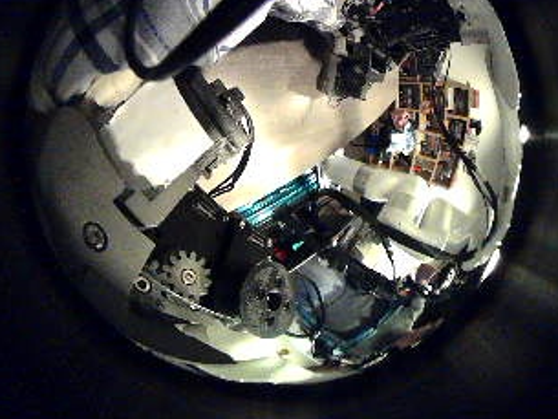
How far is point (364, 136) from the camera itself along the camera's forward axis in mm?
1748

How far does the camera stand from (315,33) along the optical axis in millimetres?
105

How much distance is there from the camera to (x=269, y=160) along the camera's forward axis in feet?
0.767

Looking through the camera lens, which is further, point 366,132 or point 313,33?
point 366,132

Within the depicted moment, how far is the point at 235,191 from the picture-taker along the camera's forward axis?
238mm

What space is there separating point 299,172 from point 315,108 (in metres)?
0.139

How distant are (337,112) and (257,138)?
0.209 meters

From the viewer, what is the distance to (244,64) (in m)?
0.112

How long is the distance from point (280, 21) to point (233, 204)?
1.105 ft

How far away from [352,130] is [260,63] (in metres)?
0.305

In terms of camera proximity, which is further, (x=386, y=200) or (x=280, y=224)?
(x=280, y=224)

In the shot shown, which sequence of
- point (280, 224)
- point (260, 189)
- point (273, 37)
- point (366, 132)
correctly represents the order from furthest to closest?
point (366, 132)
point (280, 224)
point (260, 189)
point (273, 37)

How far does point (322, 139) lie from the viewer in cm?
27.1

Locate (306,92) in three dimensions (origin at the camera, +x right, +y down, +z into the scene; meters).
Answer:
(0.054, -0.200, 0.182)

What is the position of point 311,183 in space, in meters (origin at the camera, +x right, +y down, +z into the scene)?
(0.112, -0.082, 0.475)

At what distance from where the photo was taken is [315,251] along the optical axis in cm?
41.0

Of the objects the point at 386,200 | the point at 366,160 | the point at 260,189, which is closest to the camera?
the point at 260,189

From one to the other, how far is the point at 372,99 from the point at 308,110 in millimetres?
306

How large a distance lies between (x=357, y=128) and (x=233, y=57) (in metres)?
0.376

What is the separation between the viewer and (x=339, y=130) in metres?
0.284

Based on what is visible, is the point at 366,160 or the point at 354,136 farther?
the point at 366,160

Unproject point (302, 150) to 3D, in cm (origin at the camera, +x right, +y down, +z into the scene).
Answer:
(4.9, -11.2, 25.9)

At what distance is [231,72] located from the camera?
0.113 meters
